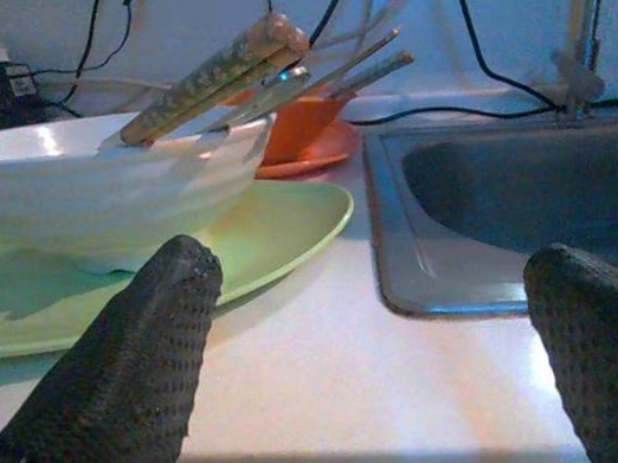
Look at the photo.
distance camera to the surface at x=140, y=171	192 mm
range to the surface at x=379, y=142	524 mm
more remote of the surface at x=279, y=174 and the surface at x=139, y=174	The surface at x=279, y=174
